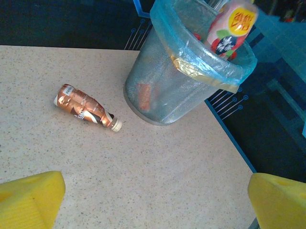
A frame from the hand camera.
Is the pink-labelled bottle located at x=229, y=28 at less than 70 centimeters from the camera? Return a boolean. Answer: true
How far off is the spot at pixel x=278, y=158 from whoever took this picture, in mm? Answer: Maybe 643 millimeters.
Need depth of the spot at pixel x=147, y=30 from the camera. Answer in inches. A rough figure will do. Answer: That's 26 inches.
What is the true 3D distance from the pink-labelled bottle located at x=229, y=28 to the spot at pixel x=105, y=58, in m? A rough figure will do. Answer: Approximately 0.42 meters.
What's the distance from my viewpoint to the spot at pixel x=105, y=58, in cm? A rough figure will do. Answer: 62 centimeters from the camera.
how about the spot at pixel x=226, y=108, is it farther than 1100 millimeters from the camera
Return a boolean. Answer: false
